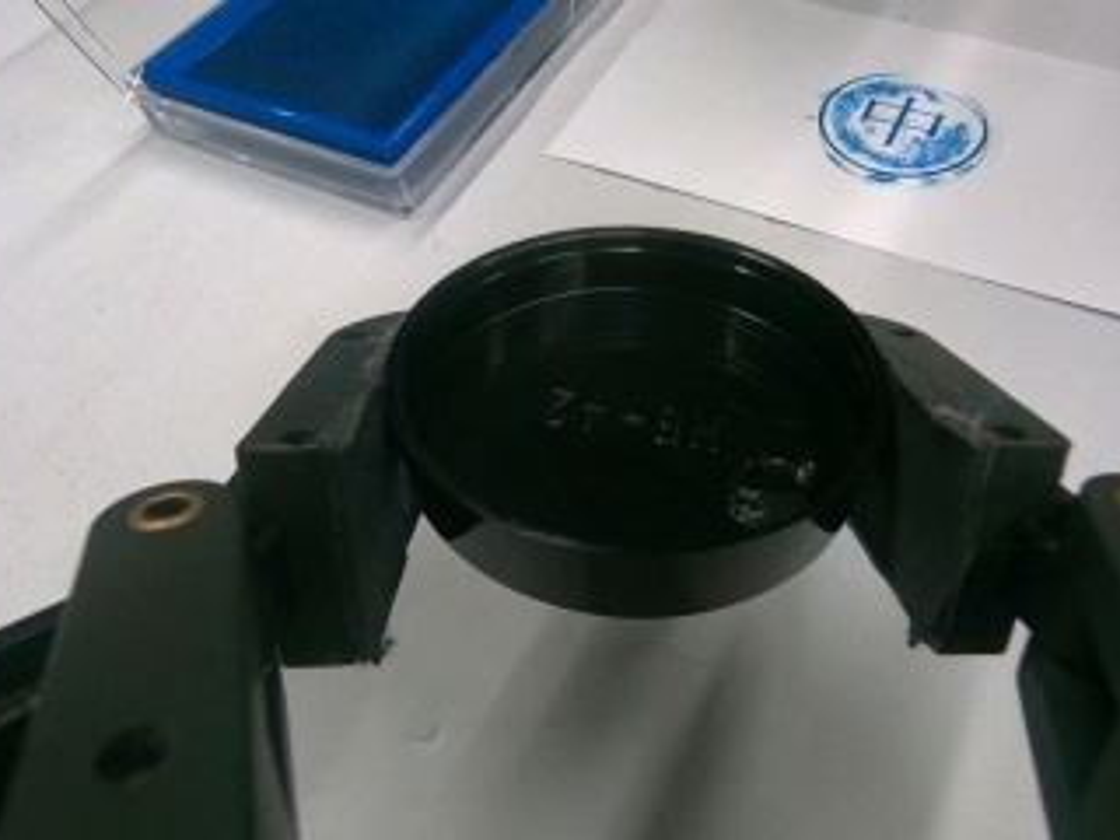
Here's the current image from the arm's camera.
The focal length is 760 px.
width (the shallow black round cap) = 0.049 m
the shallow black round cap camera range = 0.084 m
